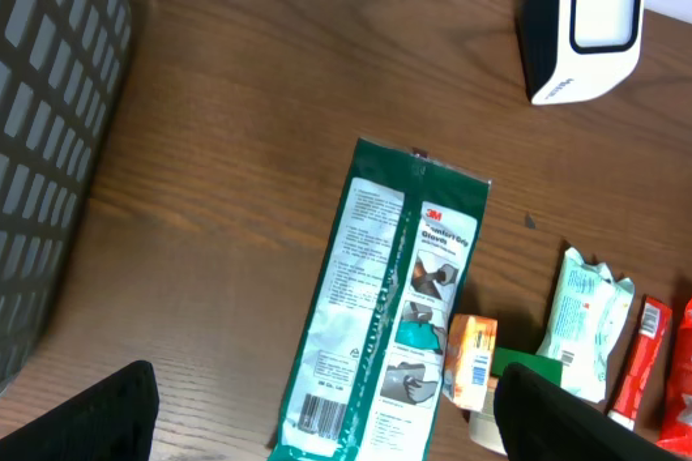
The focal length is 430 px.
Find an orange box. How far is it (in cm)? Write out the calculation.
Location: (471, 337)
Opposite edges: (459, 407), (475, 317)
Size in pixels = sqrt((475 - 459)^2 + (407 - 317)^2) = 91 px
True size: about 7.4 cm
Distance = focal length * true size / size in pixels = 430 * 7.4 / 91 = 35.0 cm
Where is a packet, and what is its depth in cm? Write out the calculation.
Location: (364, 383)
Opposite edges: (312, 301), (445, 336)
Size in pixels = sqrt((445 - 312)^2 + (336 - 301)^2) = 138 px
True size: about 12.3 cm
Distance = focal length * true size / size in pixels = 430 * 12.3 / 138 = 38.3 cm
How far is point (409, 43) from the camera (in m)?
0.423
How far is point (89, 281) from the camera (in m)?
0.353
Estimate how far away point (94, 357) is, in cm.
34.8
